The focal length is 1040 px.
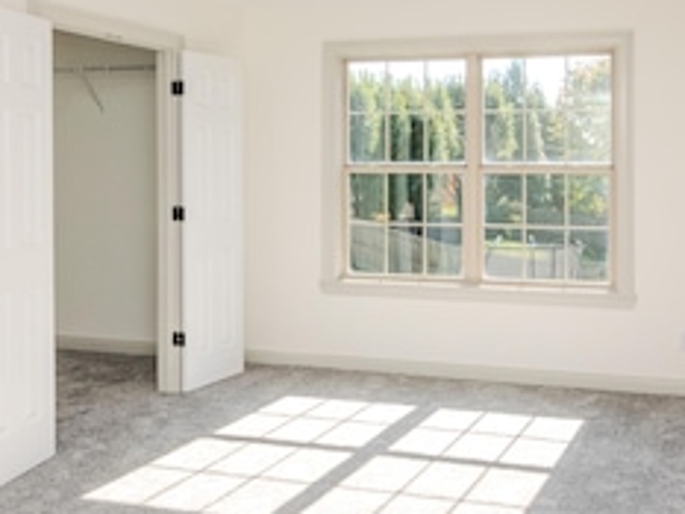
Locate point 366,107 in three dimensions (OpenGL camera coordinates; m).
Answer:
(0.15, 1.02, -7.09)

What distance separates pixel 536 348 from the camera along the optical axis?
21.7 ft

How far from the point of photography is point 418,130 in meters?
6.98

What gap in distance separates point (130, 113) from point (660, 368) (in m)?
4.13

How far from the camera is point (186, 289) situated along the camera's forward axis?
621 centimetres

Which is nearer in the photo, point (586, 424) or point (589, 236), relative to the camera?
point (586, 424)

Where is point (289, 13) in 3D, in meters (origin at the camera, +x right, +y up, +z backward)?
(-0.36, 1.64, -6.99)

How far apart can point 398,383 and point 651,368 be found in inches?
60.8

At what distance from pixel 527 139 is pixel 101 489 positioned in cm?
370

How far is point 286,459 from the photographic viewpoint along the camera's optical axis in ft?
16.0

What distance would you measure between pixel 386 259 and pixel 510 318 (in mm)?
959

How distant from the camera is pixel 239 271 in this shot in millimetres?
6824

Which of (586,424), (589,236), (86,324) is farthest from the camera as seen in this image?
(86,324)

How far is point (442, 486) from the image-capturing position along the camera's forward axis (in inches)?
176

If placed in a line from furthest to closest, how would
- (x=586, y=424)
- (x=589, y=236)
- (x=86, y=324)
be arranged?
1. (x=86, y=324)
2. (x=589, y=236)
3. (x=586, y=424)

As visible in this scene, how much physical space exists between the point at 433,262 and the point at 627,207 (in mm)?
1310

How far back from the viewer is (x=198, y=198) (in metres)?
6.27

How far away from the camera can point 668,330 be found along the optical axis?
20.8ft

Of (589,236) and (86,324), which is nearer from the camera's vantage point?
(589,236)

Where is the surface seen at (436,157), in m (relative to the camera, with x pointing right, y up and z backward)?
(0.62, 0.66, -6.95)

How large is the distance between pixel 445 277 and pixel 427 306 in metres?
0.25

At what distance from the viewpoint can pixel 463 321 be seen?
266 inches
